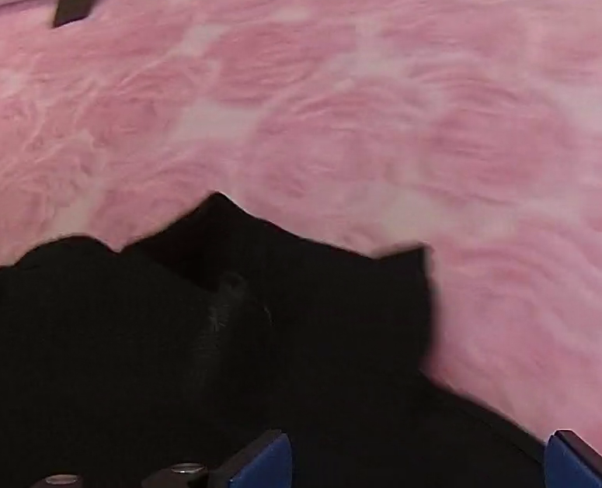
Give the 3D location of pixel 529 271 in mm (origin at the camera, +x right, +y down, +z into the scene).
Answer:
(111, 12, 270)

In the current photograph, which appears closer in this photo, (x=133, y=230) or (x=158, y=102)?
(x=133, y=230)

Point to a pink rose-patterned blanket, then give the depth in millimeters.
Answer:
(496, 119), 344 millimeters

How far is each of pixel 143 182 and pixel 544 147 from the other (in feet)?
0.867

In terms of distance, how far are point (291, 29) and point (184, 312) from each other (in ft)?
1.028

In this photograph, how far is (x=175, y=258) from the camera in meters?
0.327

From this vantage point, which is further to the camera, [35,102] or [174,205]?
[35,102]

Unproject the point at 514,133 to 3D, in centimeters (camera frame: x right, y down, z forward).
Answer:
(12.6, -6.9, 33.3)

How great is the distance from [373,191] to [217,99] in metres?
0.172

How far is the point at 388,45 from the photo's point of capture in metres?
0.426

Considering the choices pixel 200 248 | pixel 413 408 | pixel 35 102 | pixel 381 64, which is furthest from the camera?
pixel 35 102

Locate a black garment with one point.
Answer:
(123, 375)

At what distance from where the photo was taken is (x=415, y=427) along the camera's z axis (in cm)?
22.6

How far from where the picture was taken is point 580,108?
33.5 centimetres

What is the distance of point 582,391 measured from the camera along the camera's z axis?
223 mm

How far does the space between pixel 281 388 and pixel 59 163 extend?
12.52 inches

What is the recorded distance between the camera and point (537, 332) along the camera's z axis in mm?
248

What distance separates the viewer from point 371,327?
26.7 cm

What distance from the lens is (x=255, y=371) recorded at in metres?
0.237
